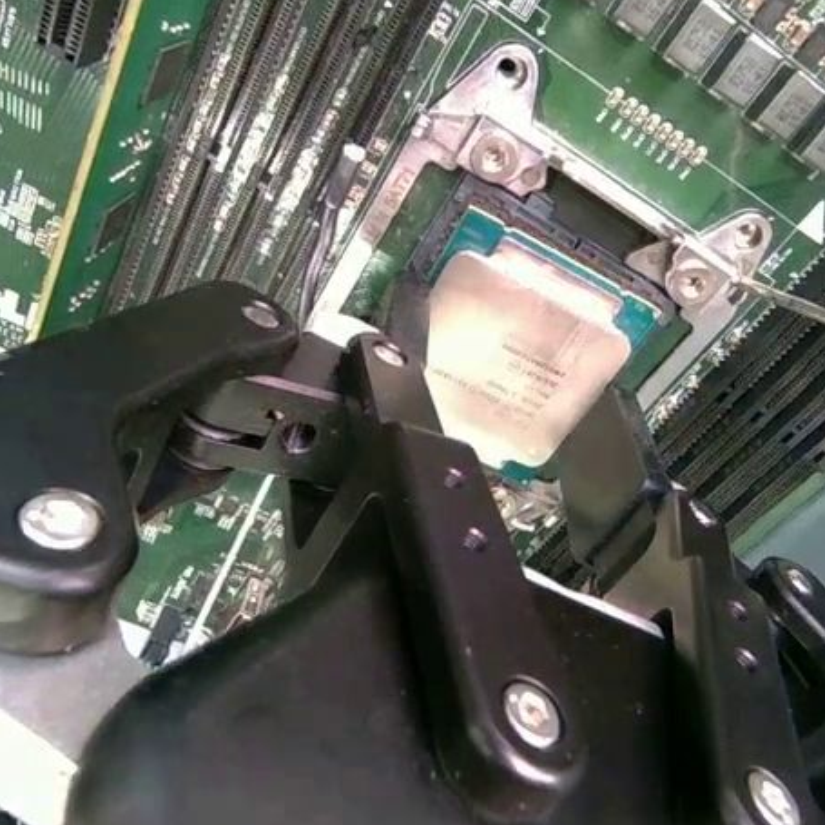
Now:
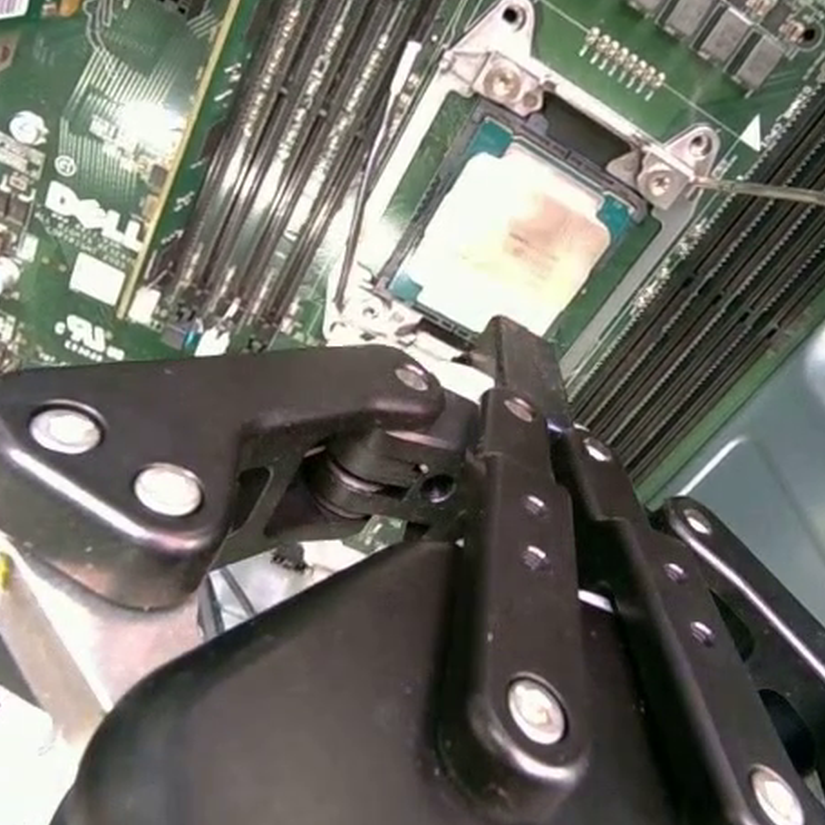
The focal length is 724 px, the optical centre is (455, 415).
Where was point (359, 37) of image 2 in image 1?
[309, 91]
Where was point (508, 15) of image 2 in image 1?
[504, 68]
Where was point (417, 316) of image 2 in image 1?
hidden
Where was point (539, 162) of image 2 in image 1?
[540, 259]
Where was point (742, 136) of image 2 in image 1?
[800, 226]
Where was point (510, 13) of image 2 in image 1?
[507, 66]
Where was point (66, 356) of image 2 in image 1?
out of view
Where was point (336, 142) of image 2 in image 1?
[282, 218]
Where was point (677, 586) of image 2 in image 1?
on the gripper
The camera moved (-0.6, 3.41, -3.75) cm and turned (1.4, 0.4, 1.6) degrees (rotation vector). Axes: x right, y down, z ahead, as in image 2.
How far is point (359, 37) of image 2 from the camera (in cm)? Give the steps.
Same point in image 1: (309, 91)
Lens distortion: small
Corrected for the turn = (309, 91) rotated by (-1.4, -0.4, -1.6) degrees = (297, 116)
Shift in y = 116 - 37 = 79 px
Pixels from centre = 116 - 415 = -299 px
Depth = (focal length × move down - pixels from centre × move ahead) / shift = (724 × 3.41 - (-299) × (-3.75)) / 79 = (2468.84 - 1121.25) / 79 = 1347.59 / 79 = 17.1 cm
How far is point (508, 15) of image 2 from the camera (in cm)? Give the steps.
Same point in image 1: (504, 68)
Lens distortion: small
Corrected for the turn = (504, 68) rotated by (-1.4, -0.4, -1.6) degrees = (489, 88)
Shift in y = 88 - 15 = 73 px
Pixels from centre = 88 - 415 = -327 px
Depth = (focal length × move down - pixels from centre × move ahead) / shift = (724 × 3.41 - (-327) × (-3.75)) / 73 = (2468.84 - 1226.25) / 73 = 1242.59 / 73 = 17.0 cm
